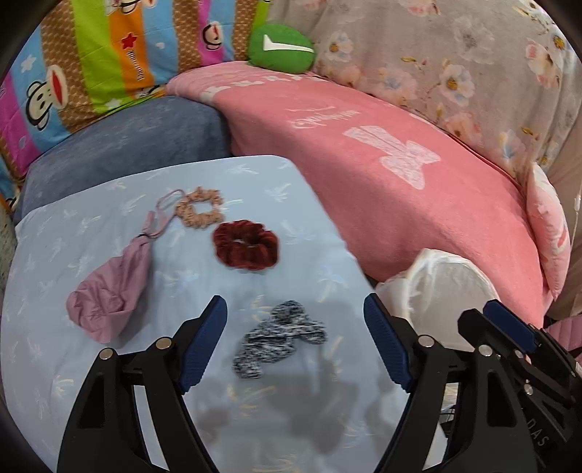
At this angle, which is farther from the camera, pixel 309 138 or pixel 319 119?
pixel 319 119

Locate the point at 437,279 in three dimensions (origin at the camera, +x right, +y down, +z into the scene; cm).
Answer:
(26.3, 7.7, 35.0)

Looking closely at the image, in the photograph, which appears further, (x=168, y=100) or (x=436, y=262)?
(x=168, y=100)

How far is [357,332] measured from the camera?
0.232 metres

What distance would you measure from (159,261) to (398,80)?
3.466ft

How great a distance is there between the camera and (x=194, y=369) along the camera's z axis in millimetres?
68

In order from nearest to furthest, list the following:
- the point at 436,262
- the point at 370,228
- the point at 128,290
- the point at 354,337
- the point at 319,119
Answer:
1. the point at 128,290
2. the point at 354,337
3. the point at 436,262
4. the point at 370,228
5. the point at 319,119

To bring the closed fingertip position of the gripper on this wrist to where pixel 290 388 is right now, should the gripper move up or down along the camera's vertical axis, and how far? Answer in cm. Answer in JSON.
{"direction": "down", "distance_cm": 11.2}

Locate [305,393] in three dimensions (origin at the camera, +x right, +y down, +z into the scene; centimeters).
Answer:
(0.9, 15.2, 18.1)

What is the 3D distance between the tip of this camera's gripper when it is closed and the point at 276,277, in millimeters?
135

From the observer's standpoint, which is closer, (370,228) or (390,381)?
(390,381)

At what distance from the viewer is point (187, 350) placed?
68 mm

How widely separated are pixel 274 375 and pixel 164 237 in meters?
0.221

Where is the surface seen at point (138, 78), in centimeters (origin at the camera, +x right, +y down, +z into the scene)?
(-60.0, -60.6, 51.9)

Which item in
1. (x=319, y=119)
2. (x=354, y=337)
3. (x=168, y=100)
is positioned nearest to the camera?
(x=354, y=337)

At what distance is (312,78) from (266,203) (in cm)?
90.6

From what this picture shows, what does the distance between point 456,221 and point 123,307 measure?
520 millimetres

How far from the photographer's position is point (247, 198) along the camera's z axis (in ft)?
1.114

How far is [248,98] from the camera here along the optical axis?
21.06 inches

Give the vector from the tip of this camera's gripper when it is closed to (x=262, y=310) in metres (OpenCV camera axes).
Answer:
(-0.036, 0.044, 0.103)

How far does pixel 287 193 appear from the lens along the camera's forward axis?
363 millimetres

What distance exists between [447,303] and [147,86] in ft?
3.921

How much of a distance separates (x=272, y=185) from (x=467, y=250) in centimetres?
37.1

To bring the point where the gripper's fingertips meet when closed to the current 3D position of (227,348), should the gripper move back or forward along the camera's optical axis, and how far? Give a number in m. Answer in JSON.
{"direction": "forward", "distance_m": 0.068}

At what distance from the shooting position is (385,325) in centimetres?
8.6

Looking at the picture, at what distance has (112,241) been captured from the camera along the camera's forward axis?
0.243m

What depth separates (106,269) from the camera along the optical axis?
196mm
